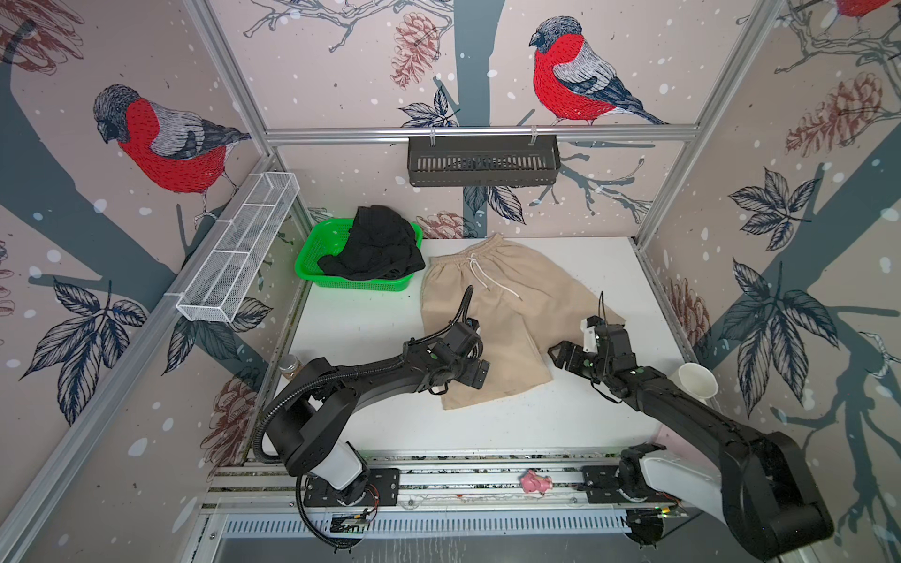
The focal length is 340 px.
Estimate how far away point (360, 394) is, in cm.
47.5
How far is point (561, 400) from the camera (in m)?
0.87
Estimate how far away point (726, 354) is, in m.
0.87
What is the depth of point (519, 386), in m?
0.89
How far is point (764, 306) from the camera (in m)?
0.74
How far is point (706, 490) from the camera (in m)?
0.50
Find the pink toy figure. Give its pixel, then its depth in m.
(530, 483), 0.724 m
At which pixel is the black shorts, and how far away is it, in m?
(381, 244), 1.142 m
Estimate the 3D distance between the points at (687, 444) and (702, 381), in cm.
36.1
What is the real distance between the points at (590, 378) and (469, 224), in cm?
66.5
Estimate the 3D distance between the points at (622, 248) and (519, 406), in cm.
68.8
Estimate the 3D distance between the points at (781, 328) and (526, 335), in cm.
54.1
